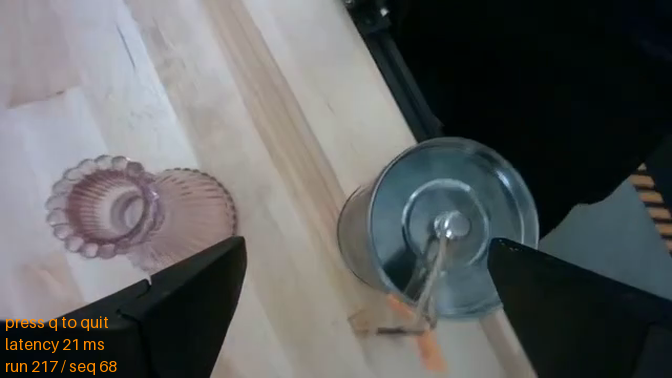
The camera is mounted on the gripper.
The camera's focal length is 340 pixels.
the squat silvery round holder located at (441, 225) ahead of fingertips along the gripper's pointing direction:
2.9 cm
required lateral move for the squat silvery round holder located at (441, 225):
right
